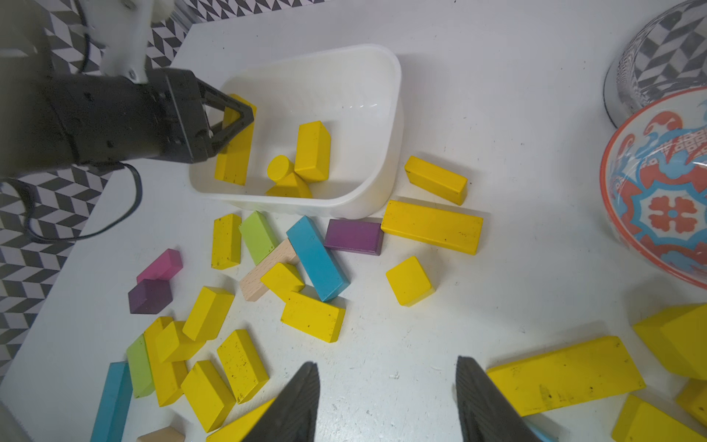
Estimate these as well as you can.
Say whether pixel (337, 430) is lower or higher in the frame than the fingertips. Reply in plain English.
Pixel (337, 430) is lower in the frame.
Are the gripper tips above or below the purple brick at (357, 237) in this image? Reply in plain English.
The gripper tips appear below the purple brick at (357, 237) in the image.
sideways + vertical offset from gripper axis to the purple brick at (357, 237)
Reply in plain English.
To center the purple brick at (357, 237) on the tool axis, the gripper moves 16 millimeters left and 30 millimeters down.
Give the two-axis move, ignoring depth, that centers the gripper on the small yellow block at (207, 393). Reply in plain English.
Just 170 millimeters left and 166 millimeters down.
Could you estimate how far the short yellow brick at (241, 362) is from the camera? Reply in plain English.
Its depth is about 252 millimeters.
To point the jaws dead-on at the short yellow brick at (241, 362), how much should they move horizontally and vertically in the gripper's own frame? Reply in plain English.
The in-plane displacement from the gripper axis to the short yellow brick at (241, 362) amounts to 134 millimeters left and 139 millimeters down.
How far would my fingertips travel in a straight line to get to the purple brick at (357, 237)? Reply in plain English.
The fingertips are 161 millimeters from the purple brick at (357, 237).
